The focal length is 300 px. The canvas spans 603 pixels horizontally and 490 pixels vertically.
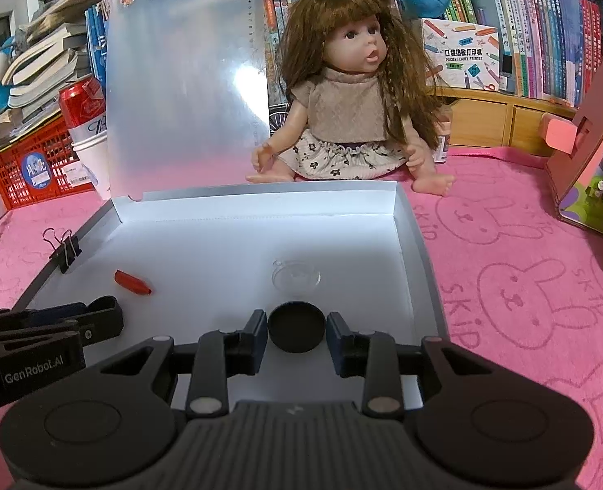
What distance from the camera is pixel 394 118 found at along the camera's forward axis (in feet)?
0.954

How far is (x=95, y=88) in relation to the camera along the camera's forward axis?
0.971 feet

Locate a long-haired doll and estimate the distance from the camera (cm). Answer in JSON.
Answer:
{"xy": [349, 107], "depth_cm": 30.1}

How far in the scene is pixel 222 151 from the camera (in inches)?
13.50

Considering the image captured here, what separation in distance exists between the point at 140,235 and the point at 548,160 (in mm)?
490

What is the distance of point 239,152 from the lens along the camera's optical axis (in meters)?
0.342

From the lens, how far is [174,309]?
0.648 feet

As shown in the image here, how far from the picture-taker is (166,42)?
309 mm

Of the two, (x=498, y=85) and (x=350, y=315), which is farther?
(x=498, y=85)

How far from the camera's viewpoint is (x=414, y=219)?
20.1cm

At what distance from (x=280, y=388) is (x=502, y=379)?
118 millimetres

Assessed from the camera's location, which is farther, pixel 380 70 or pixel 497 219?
pixel 380 70

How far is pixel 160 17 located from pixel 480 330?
0.489m

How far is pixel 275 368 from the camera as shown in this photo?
15.9 centimetres

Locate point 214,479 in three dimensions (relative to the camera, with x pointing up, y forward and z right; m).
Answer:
(-0.037, 0.036, -0.013)

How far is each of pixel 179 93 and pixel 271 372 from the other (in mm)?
341

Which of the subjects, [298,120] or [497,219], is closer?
[497,219]

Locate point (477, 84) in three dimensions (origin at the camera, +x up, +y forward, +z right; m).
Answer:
(0.222, 0.329, 0.245)
